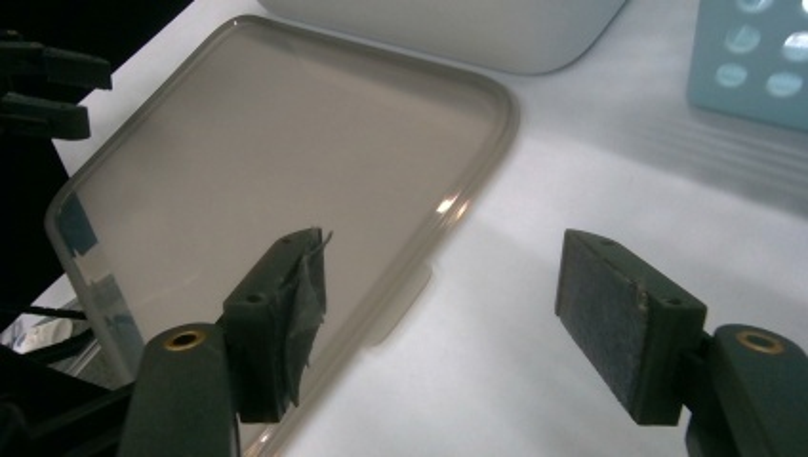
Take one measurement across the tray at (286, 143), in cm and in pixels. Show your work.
Physical size ~ 24.2 cm
Edges: (119, 378), (409, 58)
Size in pixels = sqrt((409 - 119)**2 + (378 - 58)**2) = 432 px
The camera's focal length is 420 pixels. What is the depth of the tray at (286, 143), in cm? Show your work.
Distance from the camera = focal length * physical size / size in pixels = 420 * 24.2 / 432 = 23.5 cm
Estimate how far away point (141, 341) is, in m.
0.226
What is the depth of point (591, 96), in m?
0.189
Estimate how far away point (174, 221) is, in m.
0.266
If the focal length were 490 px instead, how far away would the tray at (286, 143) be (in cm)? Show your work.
Distance from the camera = focal length * physical size / size in pixels = 490 * 24.2 / 432 = 27.4 cm
